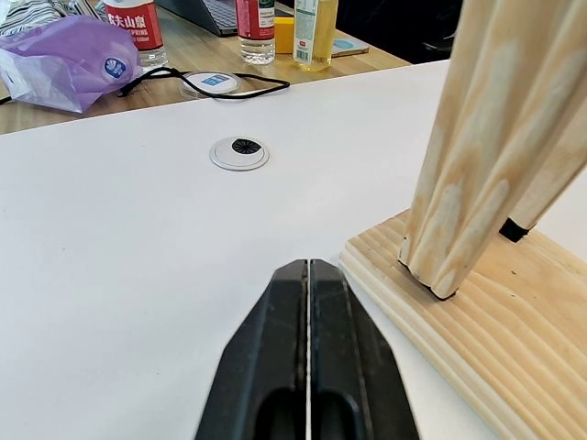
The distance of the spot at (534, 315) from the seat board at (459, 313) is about 1.9 inches.
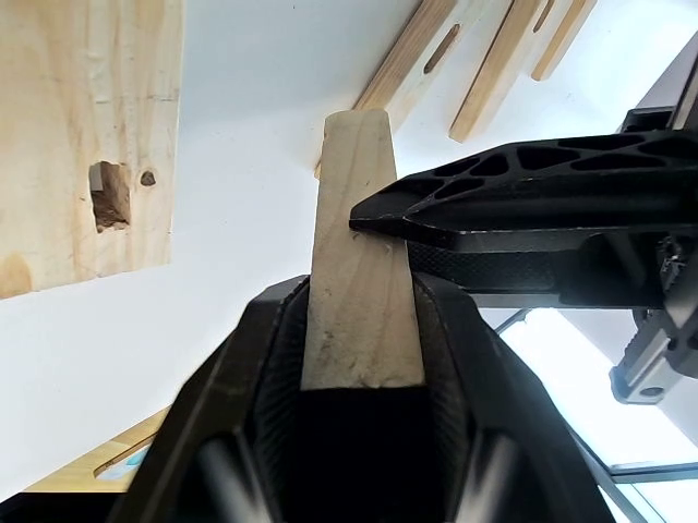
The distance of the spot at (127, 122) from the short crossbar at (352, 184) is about 3.6 inches.
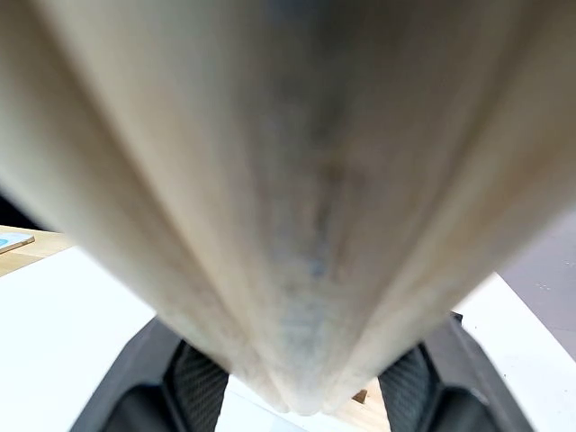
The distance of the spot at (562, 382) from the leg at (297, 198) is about 13.7 inches.
